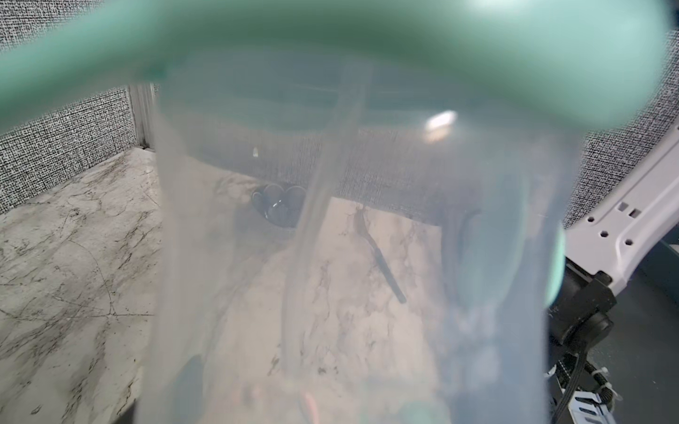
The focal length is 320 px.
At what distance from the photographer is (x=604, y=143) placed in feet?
1.90

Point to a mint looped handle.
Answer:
[296, 1]

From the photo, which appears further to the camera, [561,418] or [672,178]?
[561,418]

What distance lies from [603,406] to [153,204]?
665 millimetres

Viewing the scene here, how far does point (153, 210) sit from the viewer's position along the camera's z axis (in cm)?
49.8

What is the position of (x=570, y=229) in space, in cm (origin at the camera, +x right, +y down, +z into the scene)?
(24.0, 1.6, 34.9)

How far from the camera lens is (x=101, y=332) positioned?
336mm

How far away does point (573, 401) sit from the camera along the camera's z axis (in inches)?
15.61

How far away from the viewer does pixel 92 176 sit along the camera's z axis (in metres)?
0.53

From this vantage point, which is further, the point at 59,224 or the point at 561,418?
the point at 59,224

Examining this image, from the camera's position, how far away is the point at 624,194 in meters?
0.32

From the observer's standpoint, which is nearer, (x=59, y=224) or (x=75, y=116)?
(x=59, y=224)

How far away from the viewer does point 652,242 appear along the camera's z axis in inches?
12.26

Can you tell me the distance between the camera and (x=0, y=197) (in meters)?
0.45

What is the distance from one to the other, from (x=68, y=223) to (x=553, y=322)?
0.63 meters

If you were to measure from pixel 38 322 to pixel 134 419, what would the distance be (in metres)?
0.39

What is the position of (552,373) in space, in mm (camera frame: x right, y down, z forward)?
(247, 176, 400)

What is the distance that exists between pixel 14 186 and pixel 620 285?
31.36 inches
